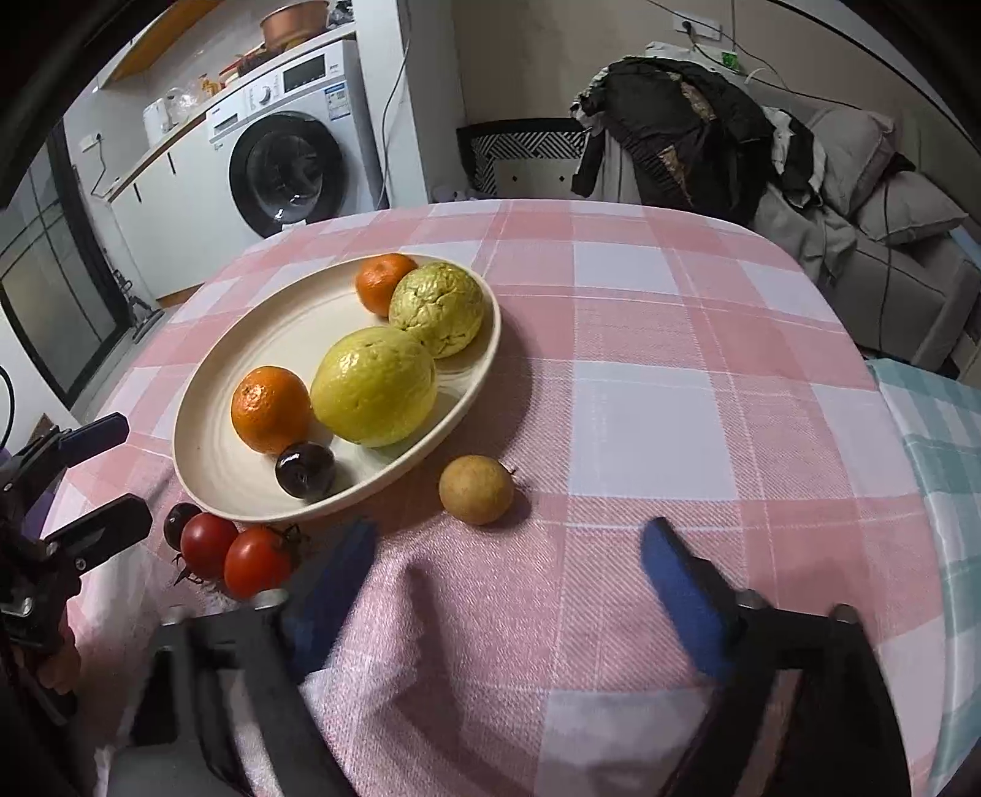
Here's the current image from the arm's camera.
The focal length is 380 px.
Is the left half of the image free of the part of the cream plate at pixel (x=291, y=330)?
No
Turning the camera which way, right or left, would succeed in moving the red tomato at pixel (x=257, y=563) toward the centre of the frame?
Left
